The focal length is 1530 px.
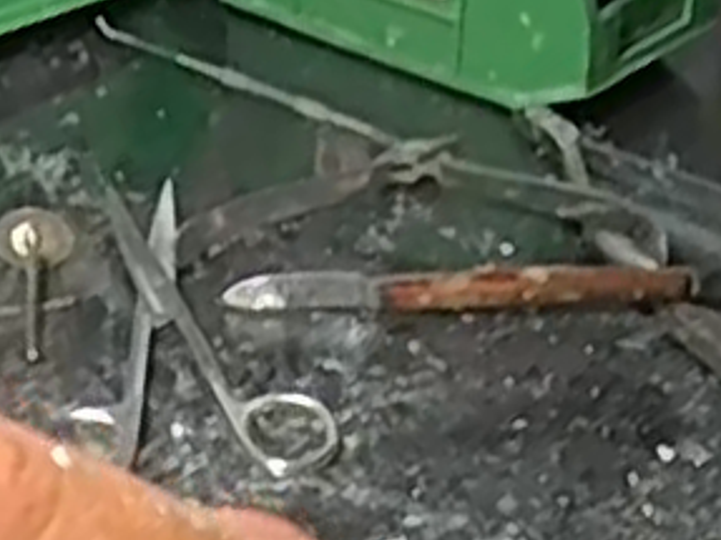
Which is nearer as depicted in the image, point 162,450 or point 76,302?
point 162,450

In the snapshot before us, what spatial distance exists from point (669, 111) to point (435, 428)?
27.3 cm

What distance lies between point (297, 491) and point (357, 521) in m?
0.018

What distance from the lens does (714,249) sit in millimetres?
486

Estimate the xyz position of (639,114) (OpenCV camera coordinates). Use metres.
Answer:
(0.114, -0.064, 0.628)

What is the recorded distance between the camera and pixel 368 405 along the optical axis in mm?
390

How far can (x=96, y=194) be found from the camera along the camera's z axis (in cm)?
47.2

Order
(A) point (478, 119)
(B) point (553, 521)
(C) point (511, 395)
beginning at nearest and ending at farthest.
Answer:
(B) point (553, 521) → (C) point (511, 395) → (A) point (478, 119)

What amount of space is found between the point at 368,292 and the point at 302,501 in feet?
0.279

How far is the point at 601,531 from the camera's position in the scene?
354mm

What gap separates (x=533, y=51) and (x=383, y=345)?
170 millimetres

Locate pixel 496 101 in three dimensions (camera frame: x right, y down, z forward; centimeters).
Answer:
(4.9, -6.1, 55.5)

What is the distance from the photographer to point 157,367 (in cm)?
39.9

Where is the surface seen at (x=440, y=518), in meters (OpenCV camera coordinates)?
(0.019, 0.058, 0.354)

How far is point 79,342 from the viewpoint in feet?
1.331

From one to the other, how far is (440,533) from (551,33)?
0.239 metres

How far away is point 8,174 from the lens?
1.590 feet

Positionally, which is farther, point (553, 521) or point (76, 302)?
point (76, 302)

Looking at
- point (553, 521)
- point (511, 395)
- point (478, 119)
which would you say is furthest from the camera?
point (478, 119)

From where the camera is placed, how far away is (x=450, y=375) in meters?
0.405

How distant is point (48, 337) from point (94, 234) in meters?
0.056

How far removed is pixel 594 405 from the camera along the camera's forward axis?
0.398 m

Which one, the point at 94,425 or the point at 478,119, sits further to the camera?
the point at 478,119
